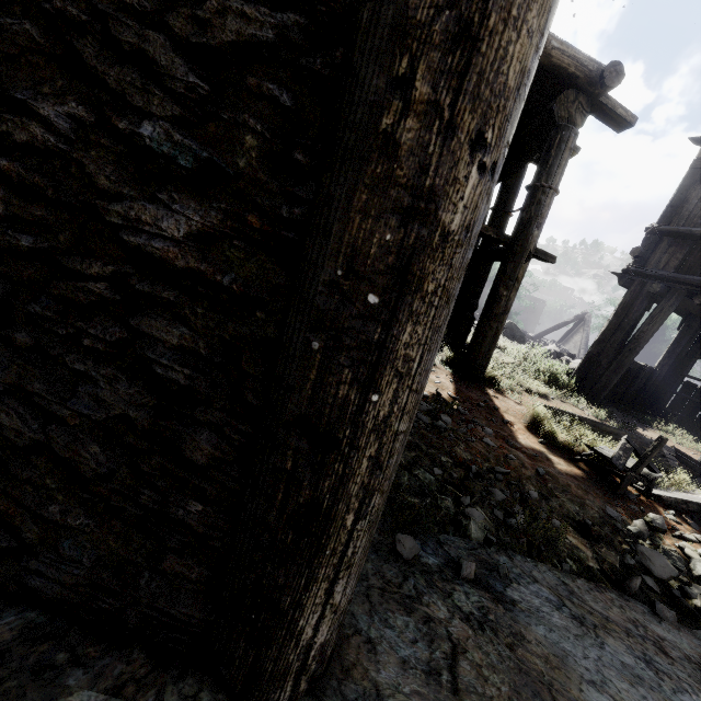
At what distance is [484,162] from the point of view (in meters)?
0.96

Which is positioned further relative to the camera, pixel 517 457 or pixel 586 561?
pixel 517 457

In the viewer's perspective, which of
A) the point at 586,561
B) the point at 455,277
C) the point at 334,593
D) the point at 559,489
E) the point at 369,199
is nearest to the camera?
the point at 369,199

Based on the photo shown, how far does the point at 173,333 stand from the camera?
1167mm

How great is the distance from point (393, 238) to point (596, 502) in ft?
12.8

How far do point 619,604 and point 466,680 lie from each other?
1745 mm

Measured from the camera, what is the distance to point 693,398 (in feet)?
27.8

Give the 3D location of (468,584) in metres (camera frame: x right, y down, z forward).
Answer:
(0.75, 1.49, 2.23)

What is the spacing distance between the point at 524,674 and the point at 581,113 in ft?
23.0

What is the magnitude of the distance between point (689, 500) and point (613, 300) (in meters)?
36.7

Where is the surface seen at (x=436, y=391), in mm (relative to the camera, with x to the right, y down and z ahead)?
(1186, 567, 4836)

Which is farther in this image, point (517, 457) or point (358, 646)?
point (517, 457)

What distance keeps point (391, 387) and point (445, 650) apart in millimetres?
1577

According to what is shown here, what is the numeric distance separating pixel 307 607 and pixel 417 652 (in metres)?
0.90

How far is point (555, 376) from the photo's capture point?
8.15m

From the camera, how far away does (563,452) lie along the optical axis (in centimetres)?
441

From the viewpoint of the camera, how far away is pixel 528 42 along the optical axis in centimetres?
91

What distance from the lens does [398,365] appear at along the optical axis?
1036 mm

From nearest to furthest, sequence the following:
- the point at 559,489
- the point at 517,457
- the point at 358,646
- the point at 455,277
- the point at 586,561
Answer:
1. the point at 455,277
2. the point at 358,646
3. the point at 586,561
4. the point at 559,489
5. the point at 517,457

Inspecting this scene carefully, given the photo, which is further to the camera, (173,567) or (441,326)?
(173,567)

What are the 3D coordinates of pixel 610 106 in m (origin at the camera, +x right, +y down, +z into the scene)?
(4.28, -4.01, 5.76)

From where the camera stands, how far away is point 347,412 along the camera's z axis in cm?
104

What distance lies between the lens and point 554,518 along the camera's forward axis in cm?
313
